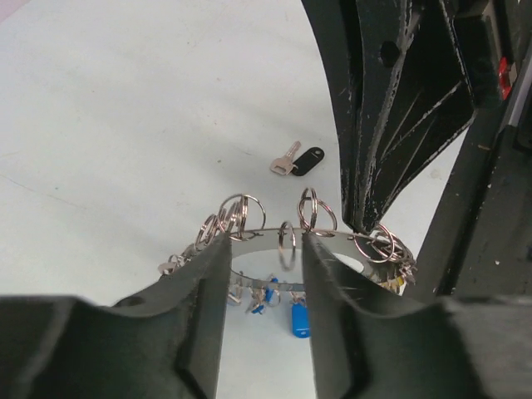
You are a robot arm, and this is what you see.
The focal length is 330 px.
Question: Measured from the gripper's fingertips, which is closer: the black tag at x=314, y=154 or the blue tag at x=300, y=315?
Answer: the blue tag

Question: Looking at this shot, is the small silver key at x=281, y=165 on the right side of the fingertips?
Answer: yes

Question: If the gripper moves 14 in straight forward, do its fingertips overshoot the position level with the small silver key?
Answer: yes

